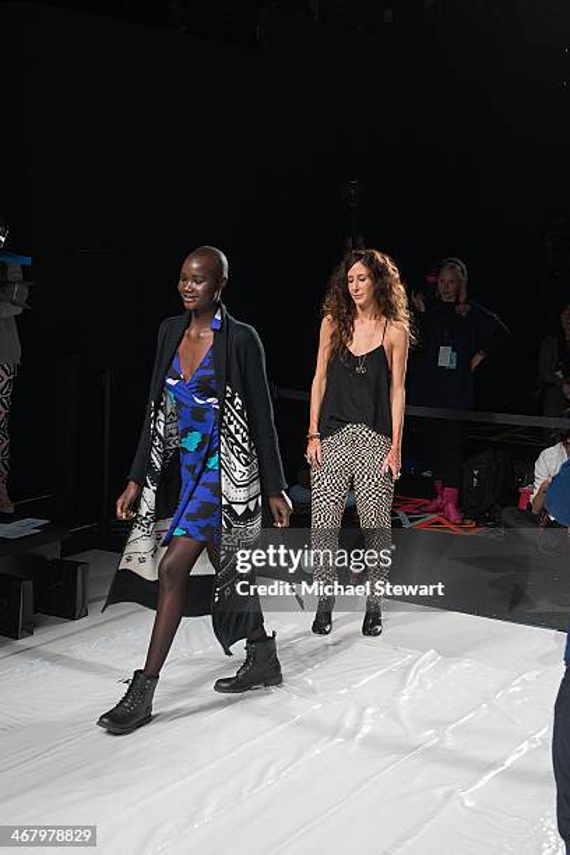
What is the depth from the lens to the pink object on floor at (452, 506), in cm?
686.7
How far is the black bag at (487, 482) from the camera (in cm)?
684.8
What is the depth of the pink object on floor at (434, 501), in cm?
704.3
